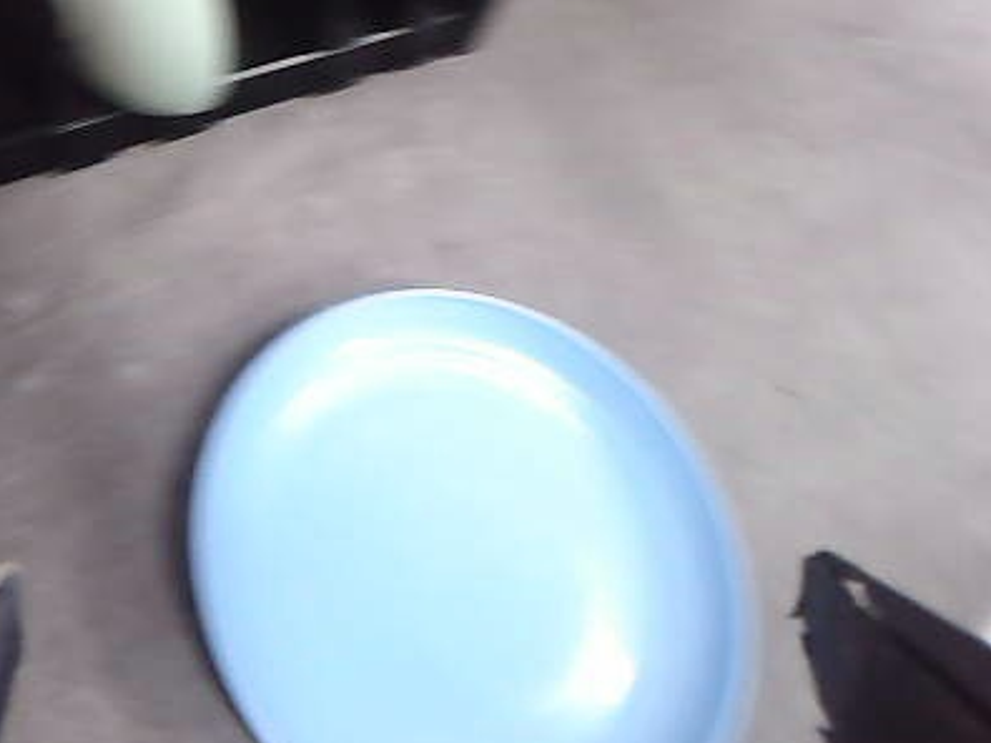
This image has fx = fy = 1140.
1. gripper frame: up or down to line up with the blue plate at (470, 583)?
down
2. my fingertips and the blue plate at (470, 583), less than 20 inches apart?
yes
